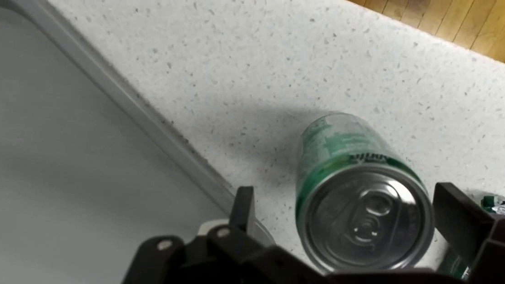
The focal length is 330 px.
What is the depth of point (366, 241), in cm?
13.6
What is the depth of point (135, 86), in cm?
22.3
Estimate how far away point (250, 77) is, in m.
0.217
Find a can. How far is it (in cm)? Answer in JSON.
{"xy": [364, 217], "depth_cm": 13.3}
